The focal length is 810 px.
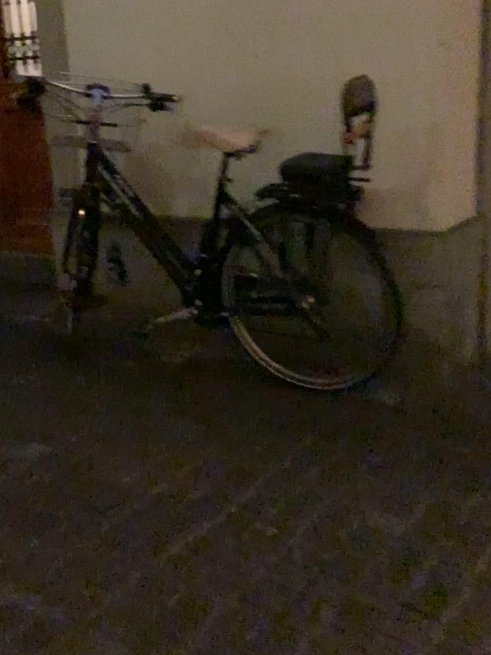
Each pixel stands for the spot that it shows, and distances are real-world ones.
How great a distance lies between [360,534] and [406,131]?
4.38 feet

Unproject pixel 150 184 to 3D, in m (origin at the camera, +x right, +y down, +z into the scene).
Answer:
(-0.39, -0.59, 3.31)

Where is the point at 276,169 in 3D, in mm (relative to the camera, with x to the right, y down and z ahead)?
(107, -549, 2774)

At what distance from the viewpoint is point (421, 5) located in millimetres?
2519

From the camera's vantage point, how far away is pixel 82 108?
11.2ft

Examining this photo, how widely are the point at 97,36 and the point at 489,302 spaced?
1893 mm

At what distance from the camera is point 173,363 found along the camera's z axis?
3217mm

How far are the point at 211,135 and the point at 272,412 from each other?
0.96 metres

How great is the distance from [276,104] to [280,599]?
1769 mm

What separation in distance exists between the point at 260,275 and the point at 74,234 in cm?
100

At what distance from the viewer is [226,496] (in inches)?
89.0

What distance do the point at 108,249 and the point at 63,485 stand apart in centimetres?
147

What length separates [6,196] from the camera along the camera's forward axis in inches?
167

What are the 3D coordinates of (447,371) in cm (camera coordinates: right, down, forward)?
(74, 16, 297)

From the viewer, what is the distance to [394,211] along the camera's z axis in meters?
2.75

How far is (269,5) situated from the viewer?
110 inches

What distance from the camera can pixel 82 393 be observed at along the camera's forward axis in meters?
2.97

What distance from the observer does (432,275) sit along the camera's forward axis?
2898mm
